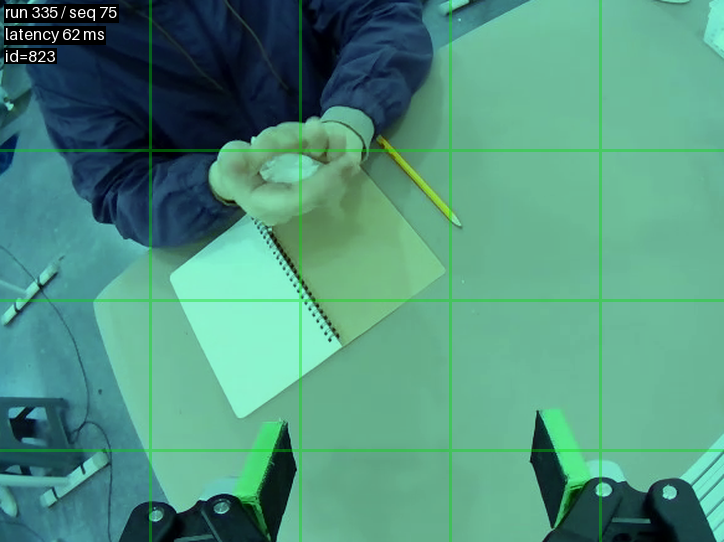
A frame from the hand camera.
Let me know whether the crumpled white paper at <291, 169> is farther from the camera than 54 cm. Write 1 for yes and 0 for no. 0
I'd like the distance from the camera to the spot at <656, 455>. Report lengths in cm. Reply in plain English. The z-distance from the camera to the spot at <656, 455> is 35.4 cm.
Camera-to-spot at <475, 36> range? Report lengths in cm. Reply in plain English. The spot at <475, 36> lies at roughly 56.5 cm from the camera.
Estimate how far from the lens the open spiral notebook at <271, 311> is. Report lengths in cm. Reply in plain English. From the lens, the open spiral notebook at <271, 311> is about 50.0 cm away.
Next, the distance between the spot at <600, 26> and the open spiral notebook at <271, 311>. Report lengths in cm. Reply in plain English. The real-world distance between the spot at <600, 26> and the open spiral notebook at <271, 311> is approximately 60.6 cm.
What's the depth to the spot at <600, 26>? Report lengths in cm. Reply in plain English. In camera coordinates, the spot at <600, 26> has a depth of 52.5 cm.
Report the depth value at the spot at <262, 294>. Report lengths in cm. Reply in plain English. From the viewpoint of this photo, the spot at <262, 294> is 51.0 cm away.
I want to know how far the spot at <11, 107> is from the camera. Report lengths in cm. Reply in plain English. The spot at <11, 107> appears at a camera distance of 256.8 cm.
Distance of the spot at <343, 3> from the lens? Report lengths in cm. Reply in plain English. The camera depth at the spot at <343, 3> is 51.7 cm.
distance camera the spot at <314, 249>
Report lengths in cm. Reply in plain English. In this image, the depth of the spot at <314, 249> is roughly 51.5 cm.
